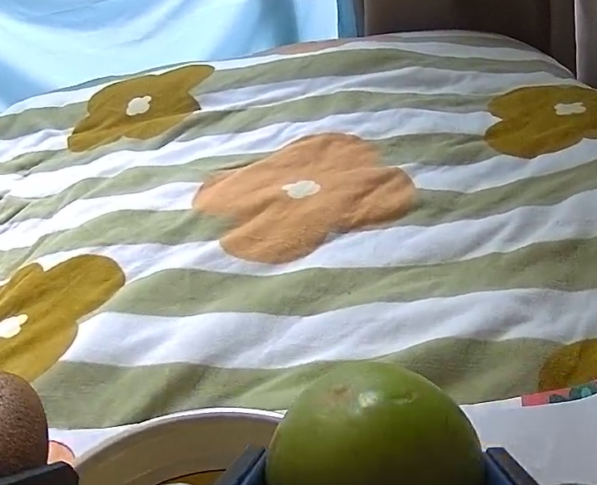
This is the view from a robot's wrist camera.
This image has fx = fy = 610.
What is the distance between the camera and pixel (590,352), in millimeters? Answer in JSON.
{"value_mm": 528}

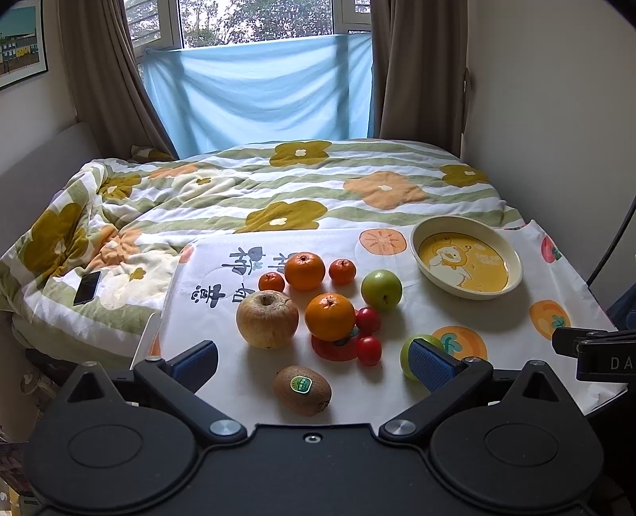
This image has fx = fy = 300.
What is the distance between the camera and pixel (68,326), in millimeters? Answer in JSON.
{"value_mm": 609}

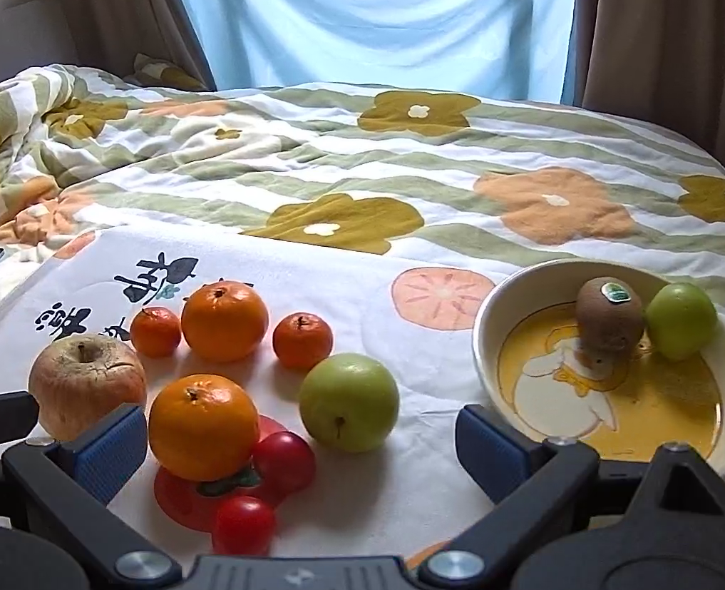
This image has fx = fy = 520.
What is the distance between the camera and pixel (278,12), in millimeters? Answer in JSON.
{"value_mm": 1535}

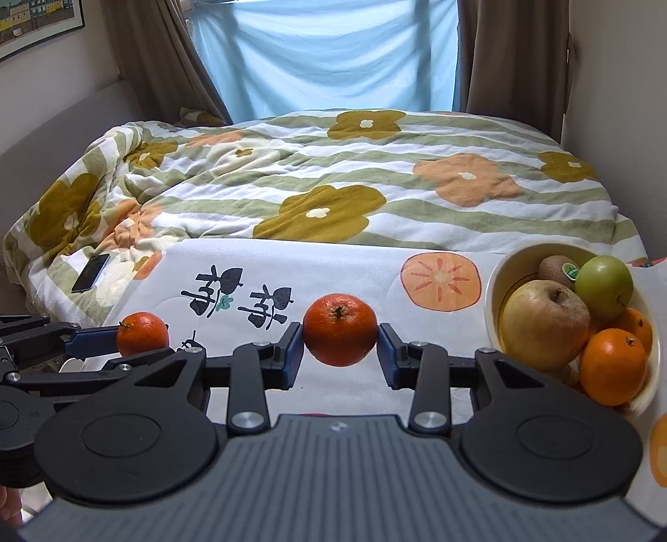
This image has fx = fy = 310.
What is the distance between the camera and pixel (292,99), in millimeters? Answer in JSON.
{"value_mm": 1433}

